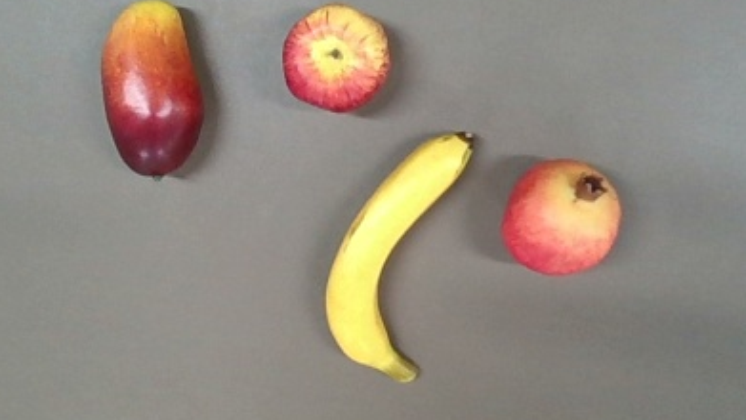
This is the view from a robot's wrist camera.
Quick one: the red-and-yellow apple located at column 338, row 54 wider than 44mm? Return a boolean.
True
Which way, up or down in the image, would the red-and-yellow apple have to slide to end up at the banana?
Down
